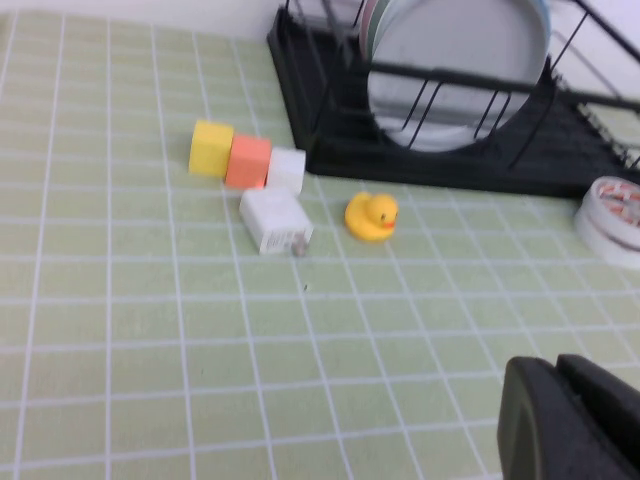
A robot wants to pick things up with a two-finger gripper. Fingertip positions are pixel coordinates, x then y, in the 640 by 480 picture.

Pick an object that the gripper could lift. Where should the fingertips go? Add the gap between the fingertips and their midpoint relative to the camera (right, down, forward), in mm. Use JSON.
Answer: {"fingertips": [[340, 203], [397, 241]], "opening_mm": 65, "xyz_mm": [48, -24, 552]}

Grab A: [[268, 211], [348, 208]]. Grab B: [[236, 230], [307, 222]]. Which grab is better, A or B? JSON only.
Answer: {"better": "B", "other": "finger_hits_object"}

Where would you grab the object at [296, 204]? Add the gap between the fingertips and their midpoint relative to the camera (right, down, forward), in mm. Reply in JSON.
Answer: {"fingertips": [[229, 224], [320, 239]], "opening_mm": 80, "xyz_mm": [-34, -14, 514]}

